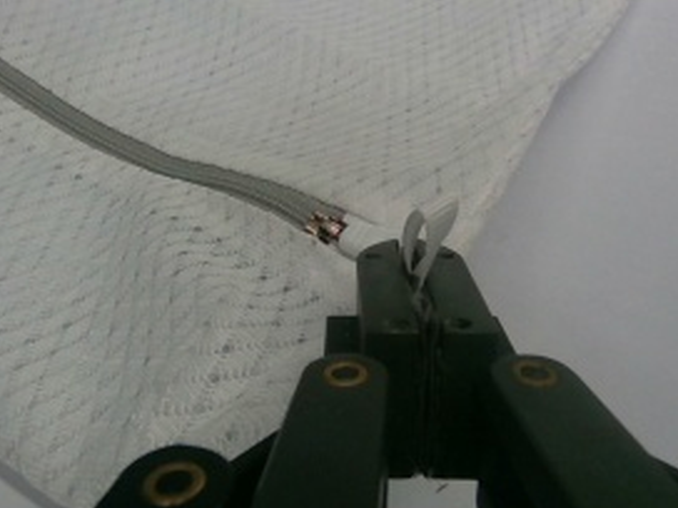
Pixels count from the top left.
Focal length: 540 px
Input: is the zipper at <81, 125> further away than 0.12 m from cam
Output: yes
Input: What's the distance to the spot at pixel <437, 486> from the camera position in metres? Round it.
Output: 0.13 m
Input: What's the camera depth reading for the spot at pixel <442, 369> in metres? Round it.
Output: 0.08 m
